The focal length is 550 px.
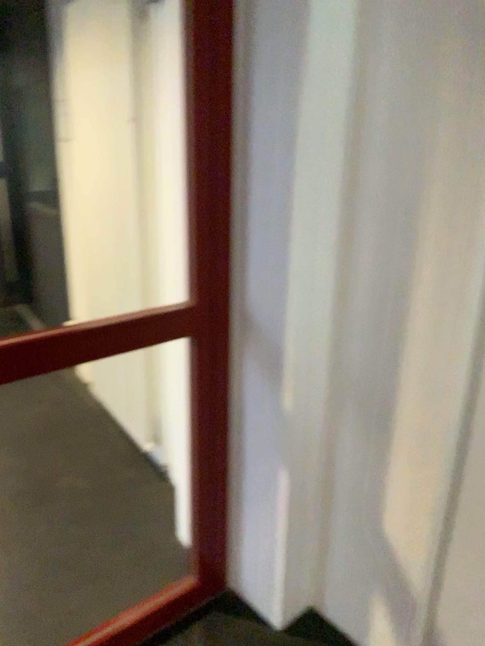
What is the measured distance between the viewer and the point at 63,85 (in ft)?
8.44

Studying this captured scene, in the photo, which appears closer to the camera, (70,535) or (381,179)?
(381,179)

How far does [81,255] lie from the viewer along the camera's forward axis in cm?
276

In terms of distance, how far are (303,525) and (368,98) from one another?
130 cm

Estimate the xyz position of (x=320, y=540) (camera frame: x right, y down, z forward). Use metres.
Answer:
(0.26, 0.74, 1.79)

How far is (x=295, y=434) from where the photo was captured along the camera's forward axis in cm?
167

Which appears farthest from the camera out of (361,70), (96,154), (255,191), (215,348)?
(96,154)

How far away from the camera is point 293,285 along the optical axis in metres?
1.48

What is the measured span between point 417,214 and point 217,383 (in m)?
0.80

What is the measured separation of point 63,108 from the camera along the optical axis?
2613 millimetres

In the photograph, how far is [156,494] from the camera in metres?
2.49

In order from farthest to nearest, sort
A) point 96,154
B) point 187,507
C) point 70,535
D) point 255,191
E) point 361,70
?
point 96,154, point 70,535, point 187,507, point 255,191, point 361,70

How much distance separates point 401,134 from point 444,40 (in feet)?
0.68

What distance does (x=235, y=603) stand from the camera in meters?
1.92

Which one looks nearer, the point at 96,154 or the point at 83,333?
the point at 83,333

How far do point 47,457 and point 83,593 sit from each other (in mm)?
947

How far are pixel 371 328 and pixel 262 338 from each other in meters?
0.31

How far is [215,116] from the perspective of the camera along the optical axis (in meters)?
1.46

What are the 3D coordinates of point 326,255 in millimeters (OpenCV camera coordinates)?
(232, -168, 1503)

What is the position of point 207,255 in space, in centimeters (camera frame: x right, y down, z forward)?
(-10, -18, 157)

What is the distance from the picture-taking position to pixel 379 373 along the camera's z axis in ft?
4.79

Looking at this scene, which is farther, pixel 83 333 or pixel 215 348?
pixel 215 348

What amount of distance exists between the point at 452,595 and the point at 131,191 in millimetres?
1775
